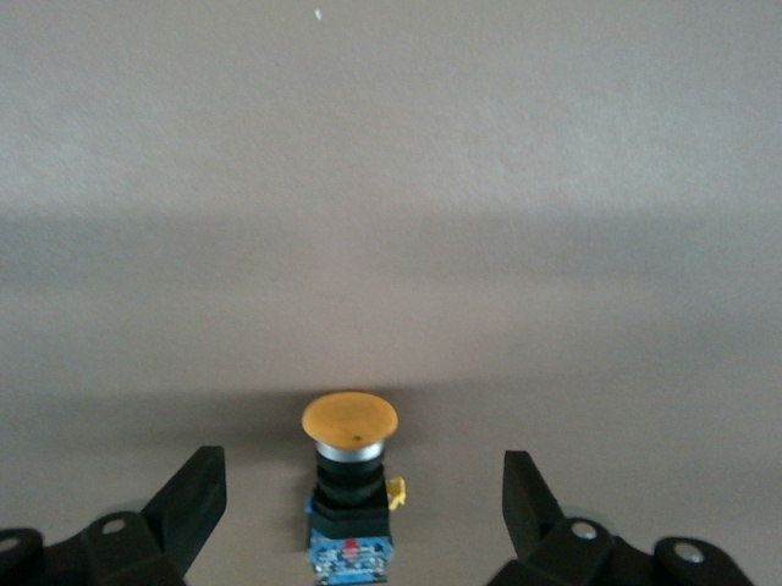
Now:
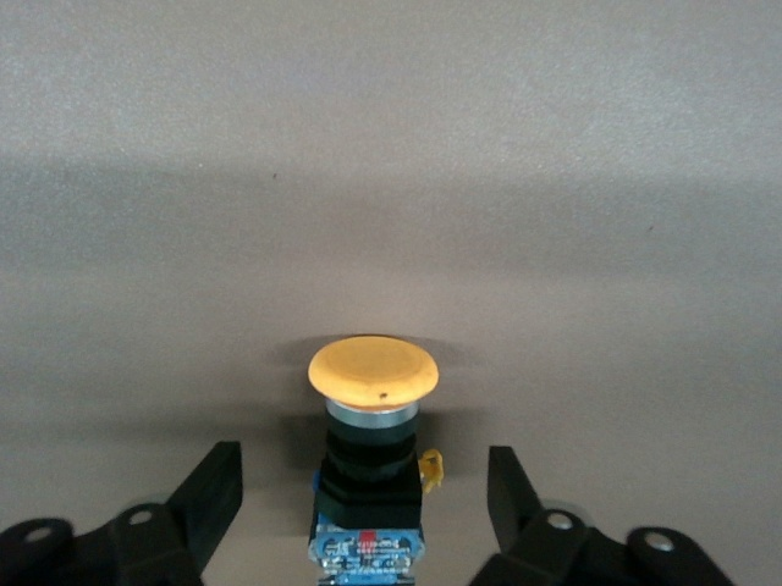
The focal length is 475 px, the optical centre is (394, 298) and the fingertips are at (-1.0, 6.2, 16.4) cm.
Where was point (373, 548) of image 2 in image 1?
[354, 553]
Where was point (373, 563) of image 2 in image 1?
[355, 565]
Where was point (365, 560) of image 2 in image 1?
[349, 563]
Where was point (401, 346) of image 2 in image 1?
[370, 399]
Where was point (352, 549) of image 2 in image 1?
[339, 555]
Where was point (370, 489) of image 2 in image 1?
[350, 508]
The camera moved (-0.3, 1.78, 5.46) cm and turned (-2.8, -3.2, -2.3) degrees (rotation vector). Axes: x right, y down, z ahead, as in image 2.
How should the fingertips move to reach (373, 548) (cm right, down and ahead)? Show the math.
Match in image 1: (354, 553)
Lens distortion: small
With the camera's turn undone = (354, 553) rotated by (2.8, 3.2, 2.3) degrees = (372, 522)
Parallax in y = 522 - 548 = -26 px
Pixels from centre = 522 - 298 = 224 px
Depth = (focal length × move down - pixels from centre × move ahead) / parallax = (475 × 1.78 - 224 × 5.46) / (-26) = (845.5 - 1223.04) / (-26) = -377.54 / (-26) = 14.5 cm
Right of the camera = (x - centre x) × depth / focal length = (373 - 394) × 14.5 / 475 = -0.6 cm
Down from the camera = (y - centre y) × depth / focal length = (548 - 298) × 14.5 / 475 = 7.6 cm
From the fingertips = (right, down, depth) - fingertips = (-0.6, 7.6, 14.5) - (-1.0, 6.2, 16.4) = (0.4, 1.4, -1.9) cm
Between the fingers? maybe
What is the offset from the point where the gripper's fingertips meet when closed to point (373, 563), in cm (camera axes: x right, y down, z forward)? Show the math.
Match in image 1: (355, 565)
Lens distortion: small
With the camera's turn undone = (355, 565) rotated by (2.8, 3.2, 2.3) degrees = (372, 533)
Parallax in y = 533 - 563 = -30 px
Pixels from centre = 533 - 298 = 235 px
Depth = (focal length × move down - pixels from centre × move ahead) / parallax = (475 × 1.78 - 235 × 5.46) / (-30) = (845.5 - 1283.1) / (-30) = -437.6 / (-30) = 14.6 cm
Right of the camera = (x - centre x) × depth / focal length = (373 - 394) × 14.6 / 475 = -0.6 cm
Down from the camera = (y - centre y) × depth / focal length = (563 - 298) × 14.6 / 475 = 8.1 cm
From the fingertips = (right, down, depth) - fingertips = (-0.6, 8.1, 14.6) - (-1.0, 6.2, 16.4) = (0.4, 1.9, -1.8) cm
Between the fingers? maybe
